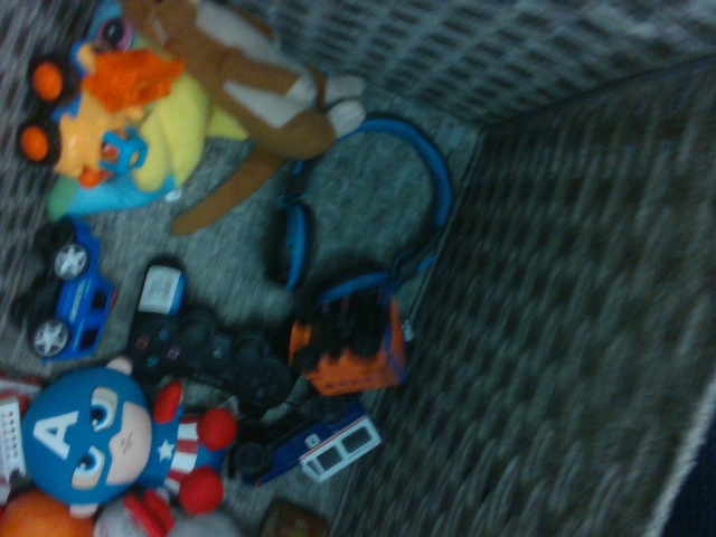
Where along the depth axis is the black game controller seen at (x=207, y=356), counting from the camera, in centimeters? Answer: 53.5 centimeters.
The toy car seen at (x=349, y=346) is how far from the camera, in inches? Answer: Its depth is about 19.5 inches.
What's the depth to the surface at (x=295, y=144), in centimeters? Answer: 46.5 centimeters or so.
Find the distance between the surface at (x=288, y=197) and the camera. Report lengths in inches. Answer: The surface at (x=288, y=197) sits about 21.1 inches away.
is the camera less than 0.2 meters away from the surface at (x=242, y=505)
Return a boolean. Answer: False
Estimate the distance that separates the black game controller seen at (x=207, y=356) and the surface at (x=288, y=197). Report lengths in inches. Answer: ~5.5 inches
